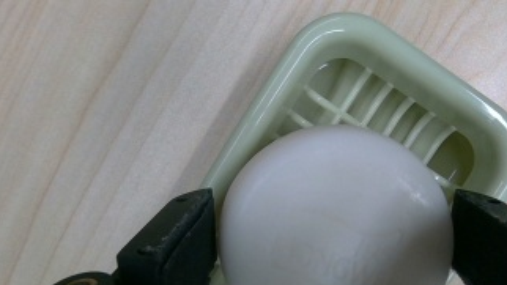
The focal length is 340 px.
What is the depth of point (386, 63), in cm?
10.9
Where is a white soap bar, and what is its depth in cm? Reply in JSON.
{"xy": [336, 238], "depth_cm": 8.0}
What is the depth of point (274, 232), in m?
0.081
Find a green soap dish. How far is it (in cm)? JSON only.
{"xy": [355, 77], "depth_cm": 12.5}
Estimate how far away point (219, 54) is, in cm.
13.2
